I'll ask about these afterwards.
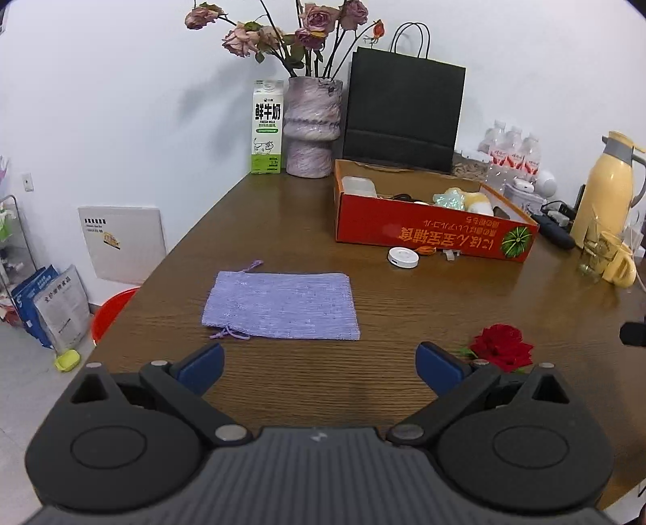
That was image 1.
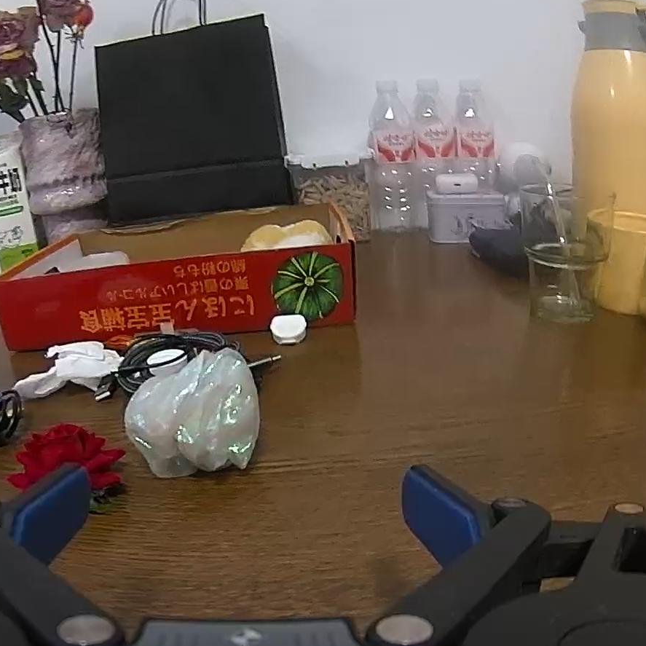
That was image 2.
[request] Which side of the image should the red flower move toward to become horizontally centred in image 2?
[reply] right
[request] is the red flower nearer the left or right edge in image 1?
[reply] right
